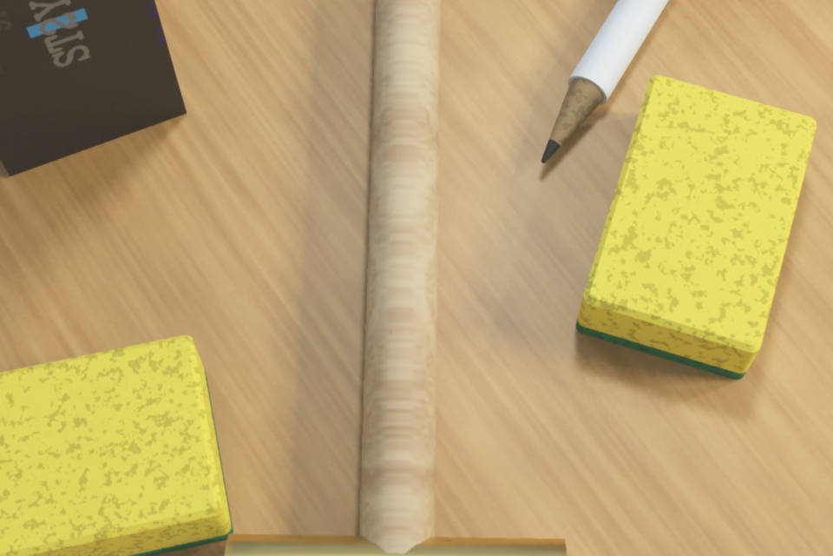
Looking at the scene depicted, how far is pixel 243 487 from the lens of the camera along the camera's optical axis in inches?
20.28

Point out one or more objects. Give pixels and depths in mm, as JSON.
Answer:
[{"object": "sponge", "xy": [698, 228], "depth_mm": 521}]

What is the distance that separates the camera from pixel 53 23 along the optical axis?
49.3 cm

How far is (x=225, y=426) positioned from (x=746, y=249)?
0.630ft

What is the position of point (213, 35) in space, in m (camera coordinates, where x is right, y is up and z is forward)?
(-0.080, 0.096, 0.589)

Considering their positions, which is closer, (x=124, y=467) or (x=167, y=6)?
(x=124, y=467)

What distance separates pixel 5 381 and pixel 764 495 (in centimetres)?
25.9

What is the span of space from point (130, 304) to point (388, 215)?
0.328 feet

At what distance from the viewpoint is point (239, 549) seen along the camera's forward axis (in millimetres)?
481

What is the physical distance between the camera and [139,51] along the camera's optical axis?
1.725 feet

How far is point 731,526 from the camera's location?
1.672 feet

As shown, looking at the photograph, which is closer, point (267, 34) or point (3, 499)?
point (3, 499)

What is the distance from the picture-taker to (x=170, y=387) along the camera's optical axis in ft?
1.615

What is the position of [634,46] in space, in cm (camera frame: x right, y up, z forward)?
(8.4, 8.9, 57.2)

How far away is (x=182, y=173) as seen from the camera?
1.851 feet

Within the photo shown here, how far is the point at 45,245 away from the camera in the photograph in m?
0.552

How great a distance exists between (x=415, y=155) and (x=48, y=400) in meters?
0.155
